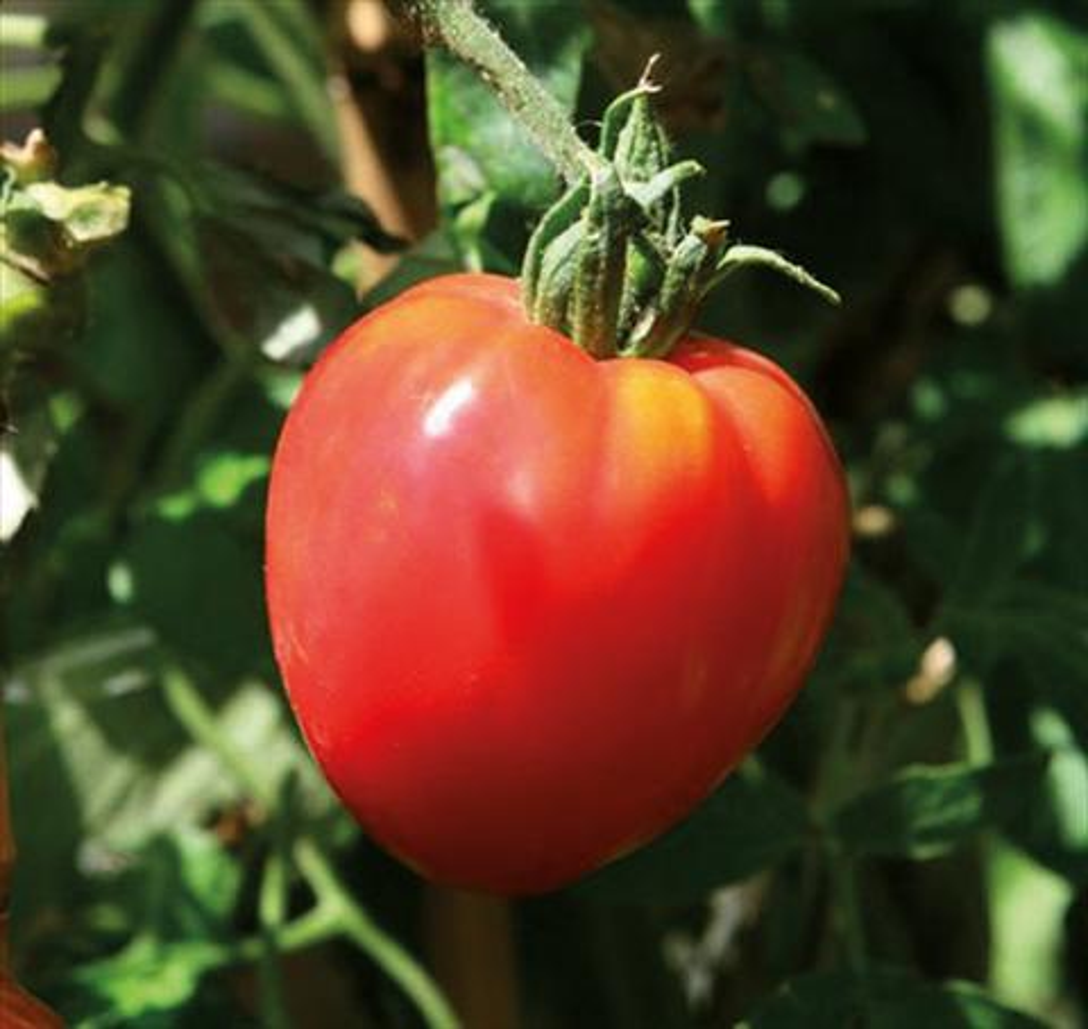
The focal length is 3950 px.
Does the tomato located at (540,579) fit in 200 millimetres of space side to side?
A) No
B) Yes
B
